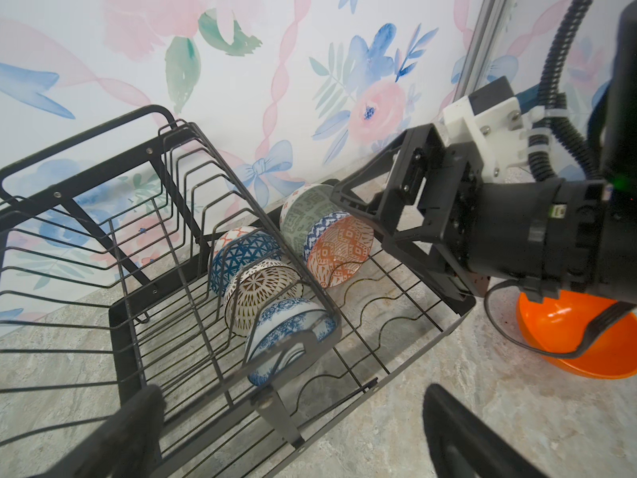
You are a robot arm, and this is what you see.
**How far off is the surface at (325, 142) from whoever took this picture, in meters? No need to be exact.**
0.56 meters

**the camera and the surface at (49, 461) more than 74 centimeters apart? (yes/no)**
No

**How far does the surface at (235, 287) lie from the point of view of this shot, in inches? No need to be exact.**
12 inches

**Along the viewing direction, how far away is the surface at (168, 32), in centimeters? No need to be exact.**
33 centimeters

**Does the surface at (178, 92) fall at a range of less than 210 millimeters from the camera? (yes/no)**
No

